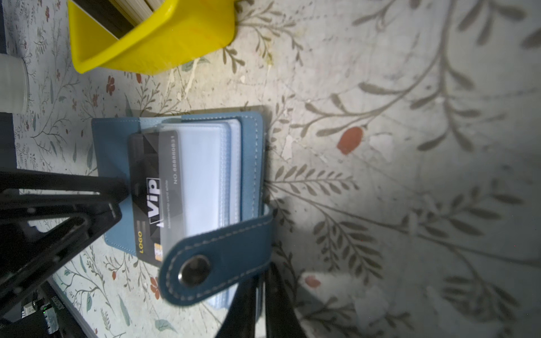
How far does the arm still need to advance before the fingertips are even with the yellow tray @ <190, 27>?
Roughly 2.9 cm.
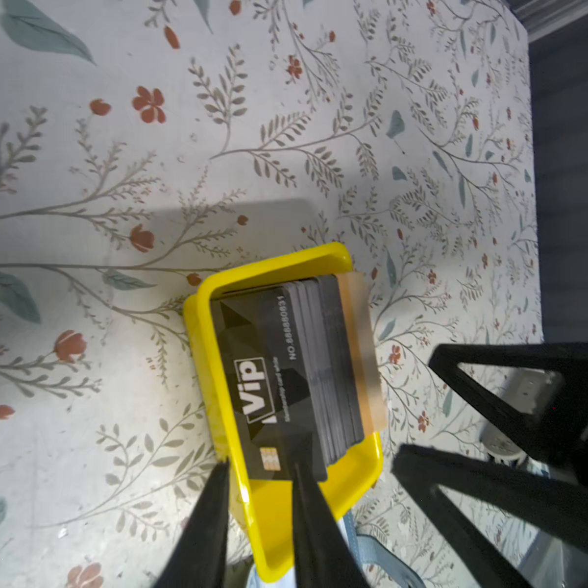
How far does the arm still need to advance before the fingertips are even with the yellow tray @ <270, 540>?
Roughly 2.2 cm.
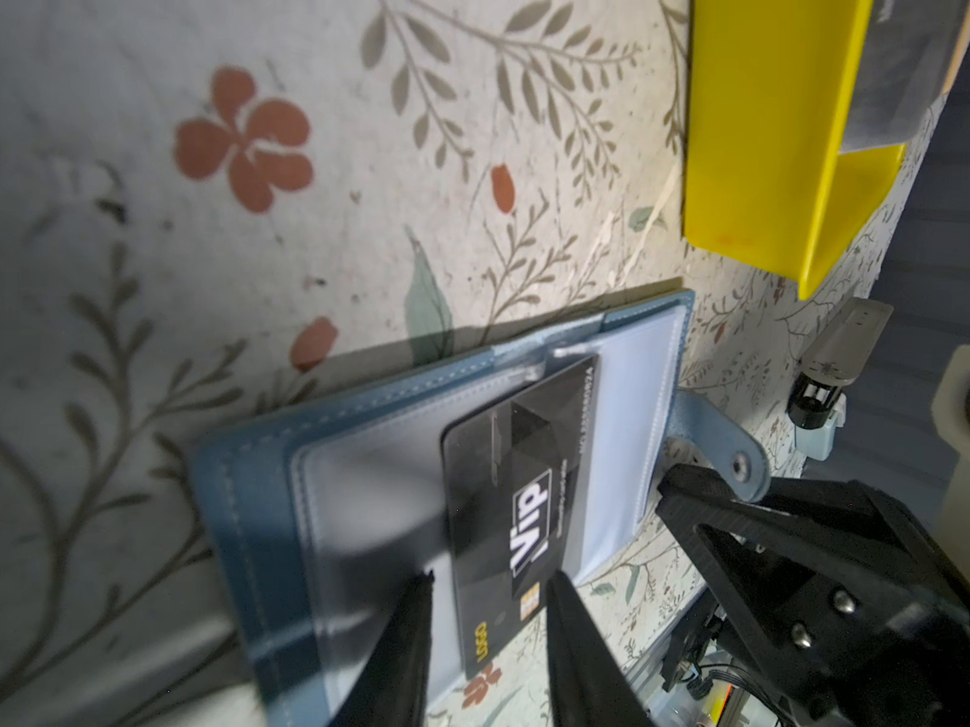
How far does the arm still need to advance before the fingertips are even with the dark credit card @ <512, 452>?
Roughly 1.8 cm.
